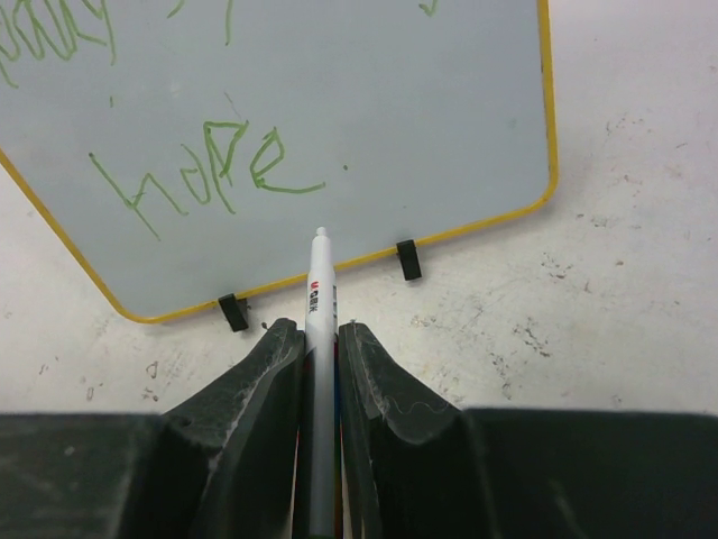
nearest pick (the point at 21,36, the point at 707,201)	point at 21,36
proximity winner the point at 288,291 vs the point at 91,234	point at 91,234
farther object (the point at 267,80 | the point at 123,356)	point at 123,356
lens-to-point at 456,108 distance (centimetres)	31.2
